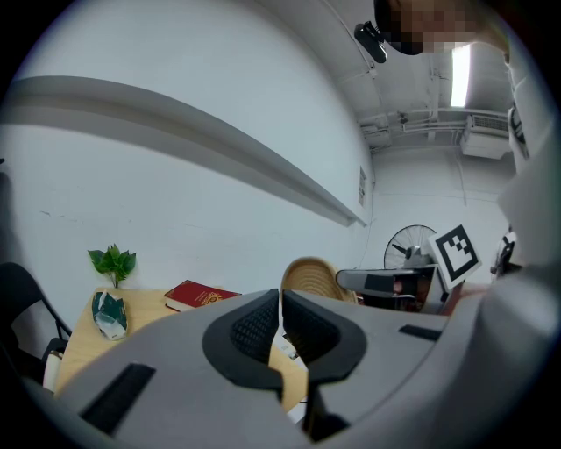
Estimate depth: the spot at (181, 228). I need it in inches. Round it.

20 inches

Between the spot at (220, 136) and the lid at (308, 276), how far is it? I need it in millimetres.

688 millimetres

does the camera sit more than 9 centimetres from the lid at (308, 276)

yes

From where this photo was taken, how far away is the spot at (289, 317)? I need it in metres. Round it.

0.09 metres

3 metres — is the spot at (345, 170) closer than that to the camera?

yes

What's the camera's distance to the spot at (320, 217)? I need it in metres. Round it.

1.31 metres

